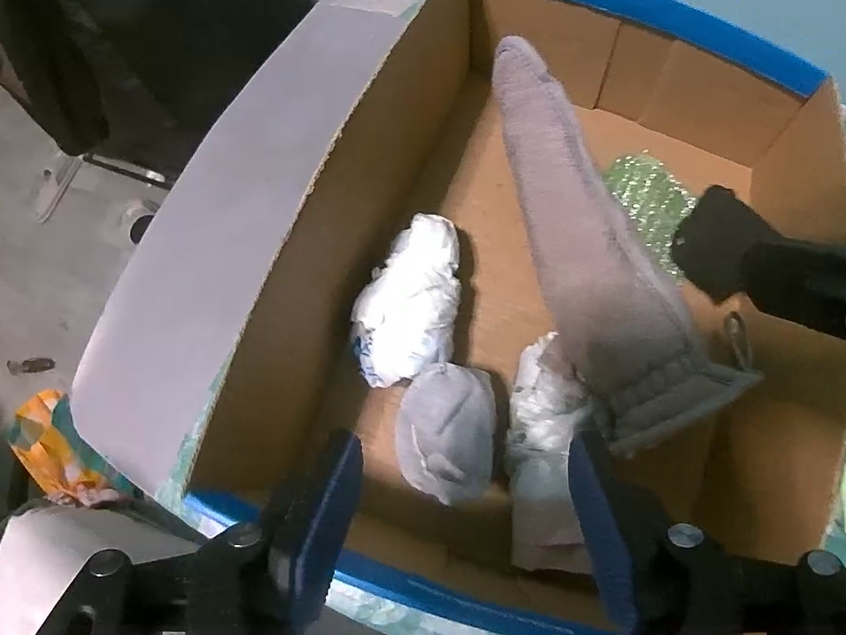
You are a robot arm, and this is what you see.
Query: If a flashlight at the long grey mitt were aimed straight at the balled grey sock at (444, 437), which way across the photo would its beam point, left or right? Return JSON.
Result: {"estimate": "left"}
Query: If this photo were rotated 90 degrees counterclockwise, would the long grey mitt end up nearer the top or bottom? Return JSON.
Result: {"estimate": "top"}
